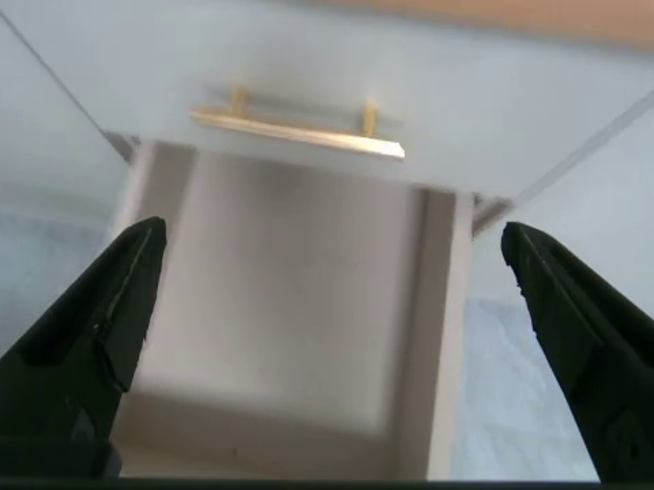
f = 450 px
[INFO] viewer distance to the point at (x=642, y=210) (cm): 40.5
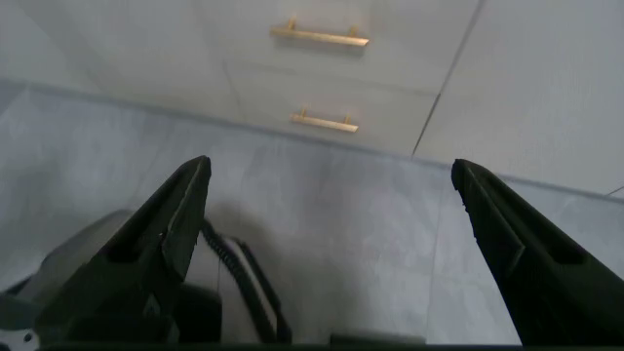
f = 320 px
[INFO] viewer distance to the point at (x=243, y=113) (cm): 81.0
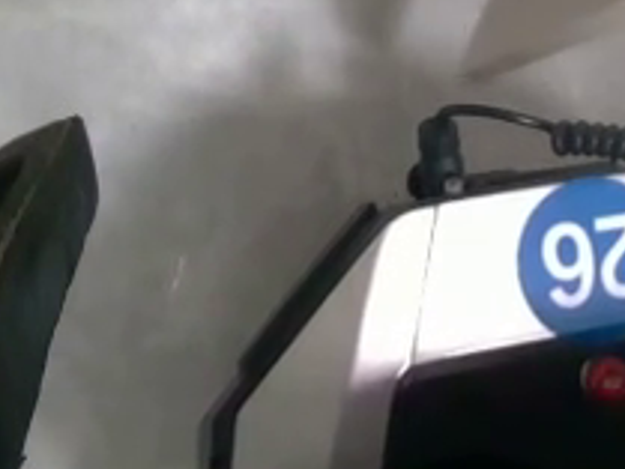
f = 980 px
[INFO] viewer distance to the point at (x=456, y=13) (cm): 78.0
